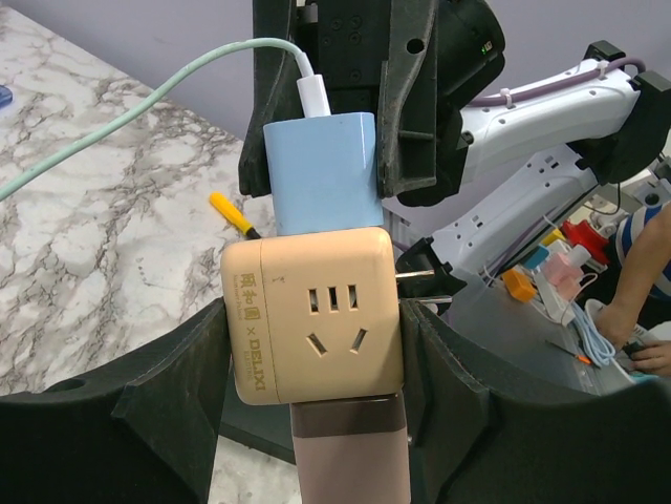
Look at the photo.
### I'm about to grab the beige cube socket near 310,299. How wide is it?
For the beige cube socket near 310,299, the width is 0.055 meters.

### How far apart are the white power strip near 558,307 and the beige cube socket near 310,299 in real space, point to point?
Measured in 3D, the distance from the white power strip near 558,307 to the beige cube socket near 310,299 is 0.963 meters.

